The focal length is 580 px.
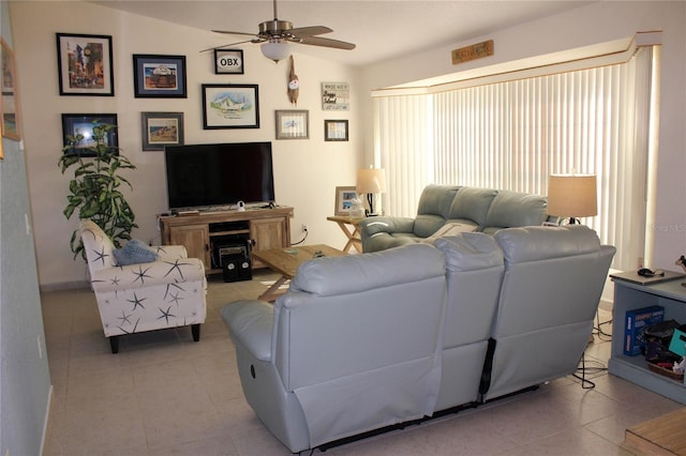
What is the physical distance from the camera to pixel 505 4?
15.6 ft

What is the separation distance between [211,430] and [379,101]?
17.1ft

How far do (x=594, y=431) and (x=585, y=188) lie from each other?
1715mm

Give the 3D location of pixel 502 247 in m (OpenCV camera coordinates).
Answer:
(0.78, 0.10, 2.87)

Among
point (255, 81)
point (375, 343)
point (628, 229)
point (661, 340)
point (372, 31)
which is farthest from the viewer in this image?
point (255, 81)

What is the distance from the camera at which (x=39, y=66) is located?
6.03m

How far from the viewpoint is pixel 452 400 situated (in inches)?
117

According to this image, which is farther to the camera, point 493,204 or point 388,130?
point 388,130

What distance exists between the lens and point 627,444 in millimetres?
1945

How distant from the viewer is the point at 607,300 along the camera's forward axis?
16.4ft

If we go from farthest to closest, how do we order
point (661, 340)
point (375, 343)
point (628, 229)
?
point (628, 229) → point (661, 340) → point (375, 343)

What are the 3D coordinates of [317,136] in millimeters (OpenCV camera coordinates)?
(-323, -1174, 7484)

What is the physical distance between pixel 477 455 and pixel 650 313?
172 centimetres

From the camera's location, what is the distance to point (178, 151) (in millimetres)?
6473

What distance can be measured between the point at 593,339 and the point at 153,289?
319 cm

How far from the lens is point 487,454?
273cm

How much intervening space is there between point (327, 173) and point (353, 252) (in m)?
1.08

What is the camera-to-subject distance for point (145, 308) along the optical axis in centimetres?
421

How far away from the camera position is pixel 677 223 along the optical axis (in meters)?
4.03

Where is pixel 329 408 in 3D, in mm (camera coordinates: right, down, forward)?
(-58, 788, 2551)

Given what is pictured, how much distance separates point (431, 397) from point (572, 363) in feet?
3.25

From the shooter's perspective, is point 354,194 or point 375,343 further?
point 354,194

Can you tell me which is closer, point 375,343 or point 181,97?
point 375,343
